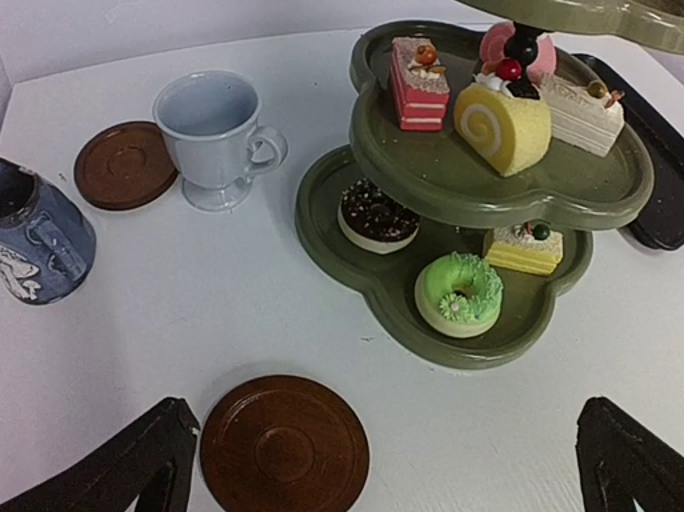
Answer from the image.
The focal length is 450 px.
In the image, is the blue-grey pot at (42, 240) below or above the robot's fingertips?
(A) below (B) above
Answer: B
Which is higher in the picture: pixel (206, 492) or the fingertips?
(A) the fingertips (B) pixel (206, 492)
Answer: A
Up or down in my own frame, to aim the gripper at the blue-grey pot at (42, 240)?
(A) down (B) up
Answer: A
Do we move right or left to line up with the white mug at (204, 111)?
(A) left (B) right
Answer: A
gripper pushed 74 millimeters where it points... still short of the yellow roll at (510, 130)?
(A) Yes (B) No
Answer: A
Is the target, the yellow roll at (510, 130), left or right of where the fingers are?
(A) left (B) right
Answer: B
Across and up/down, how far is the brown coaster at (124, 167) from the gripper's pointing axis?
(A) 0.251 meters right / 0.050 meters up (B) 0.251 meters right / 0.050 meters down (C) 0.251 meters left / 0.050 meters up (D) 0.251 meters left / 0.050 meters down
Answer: D
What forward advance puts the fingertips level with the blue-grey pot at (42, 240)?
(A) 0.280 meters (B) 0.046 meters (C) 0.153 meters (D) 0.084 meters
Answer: C
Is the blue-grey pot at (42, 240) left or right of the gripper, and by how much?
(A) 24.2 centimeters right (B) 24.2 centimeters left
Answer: B
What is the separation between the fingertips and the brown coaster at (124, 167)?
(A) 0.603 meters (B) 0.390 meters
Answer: B
